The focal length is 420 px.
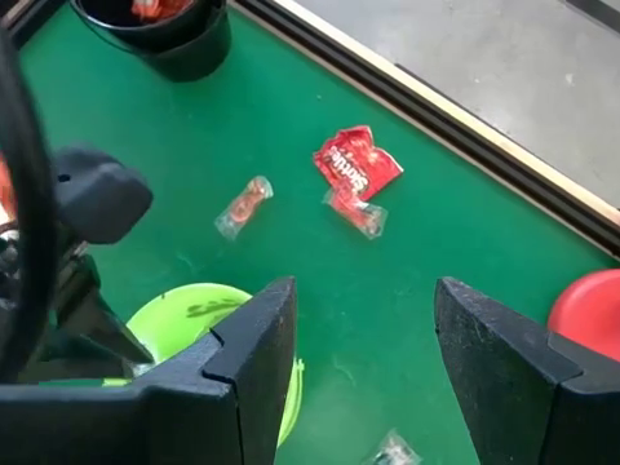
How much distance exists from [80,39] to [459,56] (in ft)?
3.916

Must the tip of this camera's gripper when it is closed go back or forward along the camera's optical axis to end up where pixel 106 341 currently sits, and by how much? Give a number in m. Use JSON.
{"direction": "forward", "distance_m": 0.142}

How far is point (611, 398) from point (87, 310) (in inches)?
9.60

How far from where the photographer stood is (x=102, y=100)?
0.510 m

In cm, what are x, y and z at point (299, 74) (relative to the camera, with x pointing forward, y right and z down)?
(49.1, -1.2, -18.5)

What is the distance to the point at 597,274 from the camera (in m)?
0.396

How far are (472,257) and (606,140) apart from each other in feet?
3.834

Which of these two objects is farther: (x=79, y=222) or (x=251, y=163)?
(x=251, y=163)

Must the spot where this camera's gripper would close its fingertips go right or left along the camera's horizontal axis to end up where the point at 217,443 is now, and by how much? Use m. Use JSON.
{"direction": "left", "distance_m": 0.029}

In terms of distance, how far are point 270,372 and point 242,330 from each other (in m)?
0.010

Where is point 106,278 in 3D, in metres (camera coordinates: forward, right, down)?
(0.465, -0.219, 0.049)

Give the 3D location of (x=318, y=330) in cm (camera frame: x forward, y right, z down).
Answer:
(43.0, 0.9, 9.9)

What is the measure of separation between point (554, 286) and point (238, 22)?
0.469 m

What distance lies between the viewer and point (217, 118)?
0.490 m

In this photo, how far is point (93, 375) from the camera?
0.838 feet

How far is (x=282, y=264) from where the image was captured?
0.447m

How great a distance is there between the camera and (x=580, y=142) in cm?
126.1

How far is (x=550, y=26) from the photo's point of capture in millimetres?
1352

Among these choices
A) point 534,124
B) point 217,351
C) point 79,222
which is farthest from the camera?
point 534,124

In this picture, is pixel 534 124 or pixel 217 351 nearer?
pixel 217 351

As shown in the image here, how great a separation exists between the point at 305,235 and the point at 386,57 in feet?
3.730

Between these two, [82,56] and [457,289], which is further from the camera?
[82,56]

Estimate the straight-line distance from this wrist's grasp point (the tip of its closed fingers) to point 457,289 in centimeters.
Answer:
2.3

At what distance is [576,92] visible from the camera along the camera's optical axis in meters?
1.296

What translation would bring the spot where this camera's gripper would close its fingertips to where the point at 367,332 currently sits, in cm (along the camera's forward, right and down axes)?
(31.5, 4.1, 8.4)

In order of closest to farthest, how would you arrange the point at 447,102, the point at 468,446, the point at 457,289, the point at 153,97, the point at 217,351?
the point at 217,351 < the point at 457,289 < the point at 468,446 < the point at 447,102 < the point at 153,97

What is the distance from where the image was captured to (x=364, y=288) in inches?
17.05
